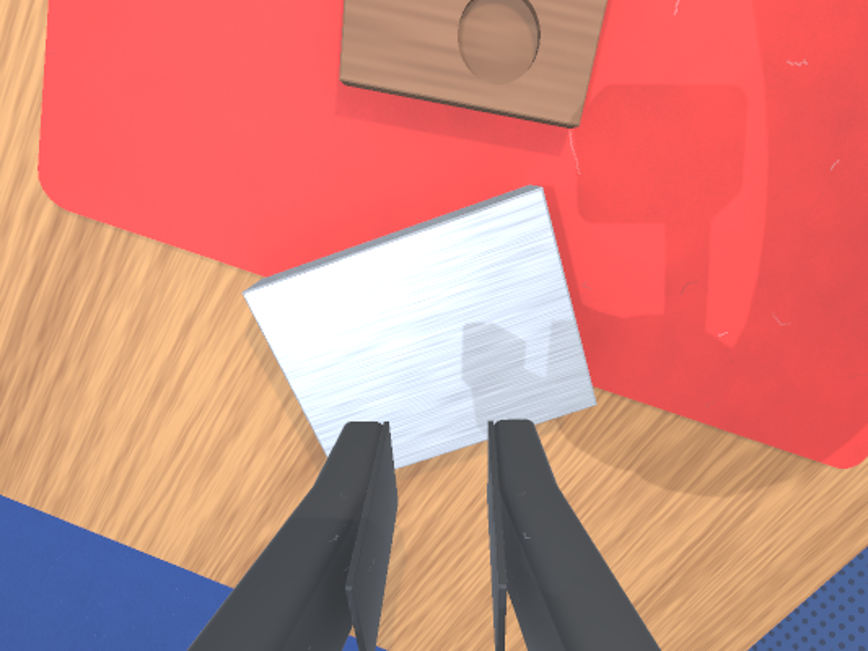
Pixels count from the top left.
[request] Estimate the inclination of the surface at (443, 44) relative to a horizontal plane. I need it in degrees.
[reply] 0 degrees.
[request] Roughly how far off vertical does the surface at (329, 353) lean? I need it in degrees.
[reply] 90 degrees.
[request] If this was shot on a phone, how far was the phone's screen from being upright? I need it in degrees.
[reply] 73 degrees.
